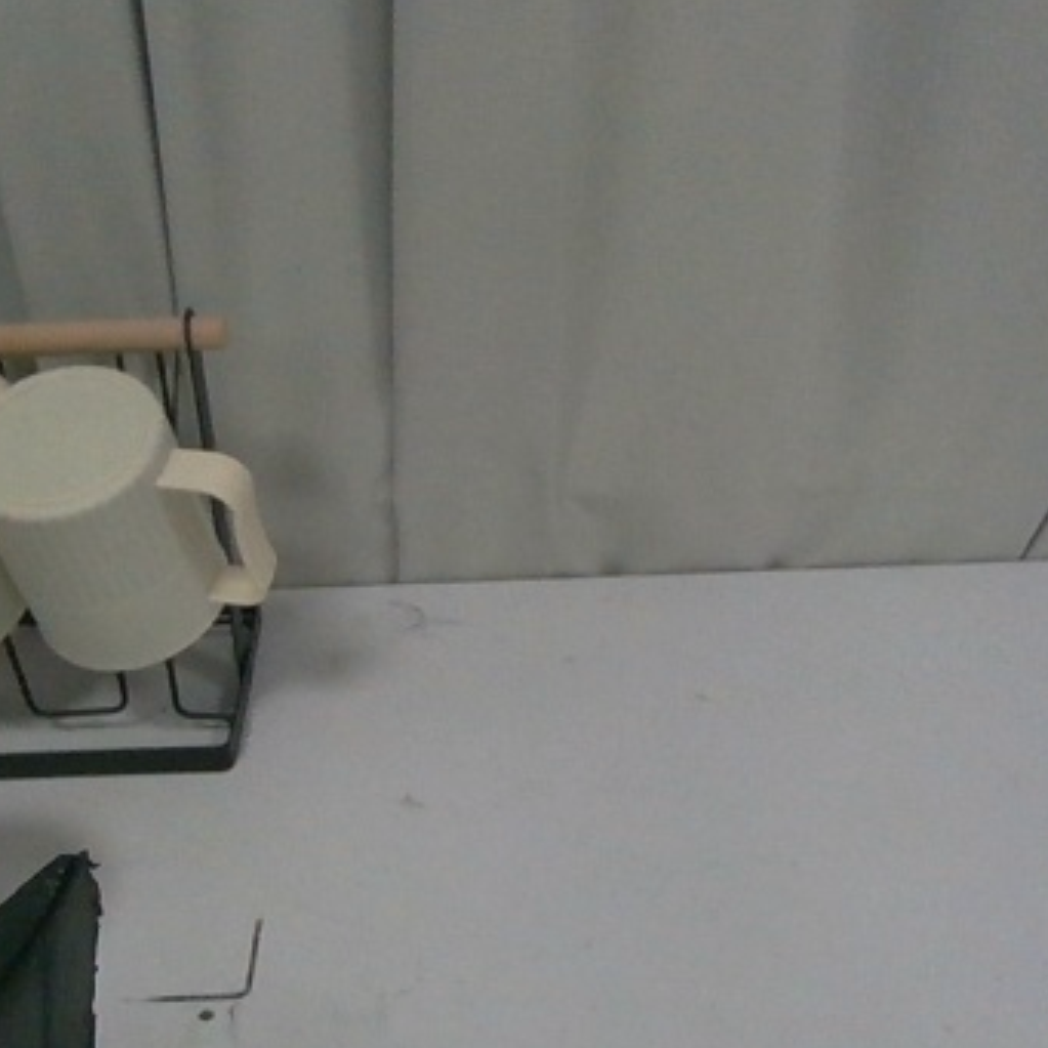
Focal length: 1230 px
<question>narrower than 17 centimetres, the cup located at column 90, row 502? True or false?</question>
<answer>true</answer>
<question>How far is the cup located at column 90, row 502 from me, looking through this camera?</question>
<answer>416 millimetres</answer>
